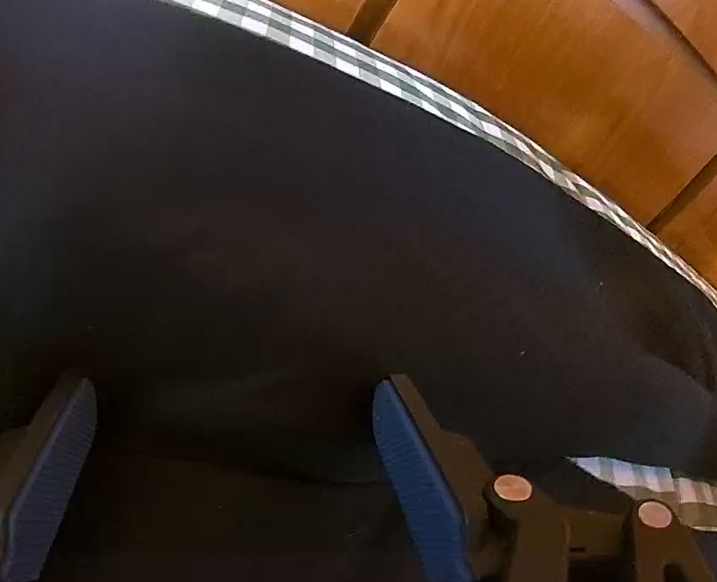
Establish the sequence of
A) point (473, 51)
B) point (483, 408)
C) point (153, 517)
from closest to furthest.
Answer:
point (153, 517) → point (483, 408) → point (473, 51)

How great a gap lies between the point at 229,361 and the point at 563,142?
0.410 m

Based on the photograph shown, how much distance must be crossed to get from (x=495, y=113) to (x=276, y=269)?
33.1 cm

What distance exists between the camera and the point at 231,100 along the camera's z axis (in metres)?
0.182

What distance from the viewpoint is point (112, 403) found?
11.3 centimetres

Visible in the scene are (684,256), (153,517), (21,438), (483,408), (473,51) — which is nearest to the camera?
(21,438)

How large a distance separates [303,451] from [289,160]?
9.9cm

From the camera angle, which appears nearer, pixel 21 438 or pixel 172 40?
pixel 21 438

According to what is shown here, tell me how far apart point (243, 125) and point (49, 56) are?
7.6 cm

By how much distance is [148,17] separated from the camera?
186 millimetres

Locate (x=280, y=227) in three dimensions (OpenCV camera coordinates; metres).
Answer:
(-0.024, -0.019, 0.161)

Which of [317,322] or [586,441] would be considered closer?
[317,322]

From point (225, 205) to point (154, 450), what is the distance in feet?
0.248

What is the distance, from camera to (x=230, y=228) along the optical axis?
15.1 centimetres

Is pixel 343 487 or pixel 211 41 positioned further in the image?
pixel 211 41

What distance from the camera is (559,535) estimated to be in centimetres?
7.4

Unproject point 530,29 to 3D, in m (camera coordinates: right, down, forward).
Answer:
(0.143, -0.193, 0.360)

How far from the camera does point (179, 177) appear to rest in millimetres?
151

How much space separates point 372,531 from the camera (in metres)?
0.133

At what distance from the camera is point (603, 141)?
44.4cm

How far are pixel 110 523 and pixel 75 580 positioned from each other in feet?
0.053

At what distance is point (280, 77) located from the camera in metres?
0.204

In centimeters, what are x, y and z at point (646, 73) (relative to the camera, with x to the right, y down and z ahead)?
(26.5, -17.6, 39.1)
